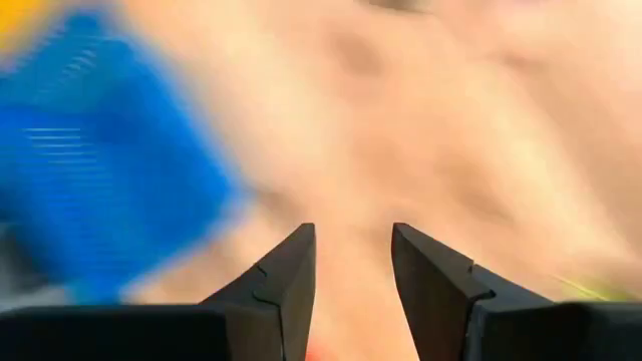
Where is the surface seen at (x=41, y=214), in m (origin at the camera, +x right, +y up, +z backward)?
(-0.181, -0.021, -0.204)

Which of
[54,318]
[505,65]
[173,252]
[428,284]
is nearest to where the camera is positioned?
[54,318]

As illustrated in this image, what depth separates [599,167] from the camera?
0.684 ft

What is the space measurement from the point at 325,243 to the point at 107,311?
8.07 inches

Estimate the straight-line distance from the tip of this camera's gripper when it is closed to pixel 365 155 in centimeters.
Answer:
12.4

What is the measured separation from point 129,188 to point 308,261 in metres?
0.22

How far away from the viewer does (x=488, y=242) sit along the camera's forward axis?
0.726 ft

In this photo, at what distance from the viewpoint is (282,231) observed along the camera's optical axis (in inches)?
9.40

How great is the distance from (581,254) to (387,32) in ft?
0.65

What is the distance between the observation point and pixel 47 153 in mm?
230

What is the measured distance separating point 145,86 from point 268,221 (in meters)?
0.14

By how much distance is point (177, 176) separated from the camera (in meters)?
0.24

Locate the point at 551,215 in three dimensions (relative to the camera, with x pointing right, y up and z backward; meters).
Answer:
(0.150, -0.023, -0.215)

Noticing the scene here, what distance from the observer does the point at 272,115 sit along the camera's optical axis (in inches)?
9.14

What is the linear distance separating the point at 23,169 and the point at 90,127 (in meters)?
0.05

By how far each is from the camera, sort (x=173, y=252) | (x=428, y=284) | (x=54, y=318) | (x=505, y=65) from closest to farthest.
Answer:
(x=54, y=318) → (x=428, y=284) → (x=505, y=65) → (x=173, y=252)

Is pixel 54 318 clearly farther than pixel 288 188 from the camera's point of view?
No

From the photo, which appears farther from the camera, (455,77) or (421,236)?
(455,77)

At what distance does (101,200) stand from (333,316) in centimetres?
19.6

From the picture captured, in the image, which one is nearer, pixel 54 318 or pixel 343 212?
pixel 54 318

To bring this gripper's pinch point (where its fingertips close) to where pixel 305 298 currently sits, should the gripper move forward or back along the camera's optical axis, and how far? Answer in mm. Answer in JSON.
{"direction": "back", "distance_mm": 28}

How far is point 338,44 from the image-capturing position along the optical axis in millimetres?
222

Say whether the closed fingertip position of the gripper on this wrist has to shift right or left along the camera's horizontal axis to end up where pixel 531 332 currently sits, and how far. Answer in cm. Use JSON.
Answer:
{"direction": "right", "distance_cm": 1.8}

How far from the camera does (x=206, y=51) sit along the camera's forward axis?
23.4 centimetres

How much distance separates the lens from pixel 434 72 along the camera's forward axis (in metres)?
0.22

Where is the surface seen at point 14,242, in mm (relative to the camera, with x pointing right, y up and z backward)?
(-208, -41, -214)

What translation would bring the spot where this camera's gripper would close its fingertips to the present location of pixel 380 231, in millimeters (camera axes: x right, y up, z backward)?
(28, -17, -121)
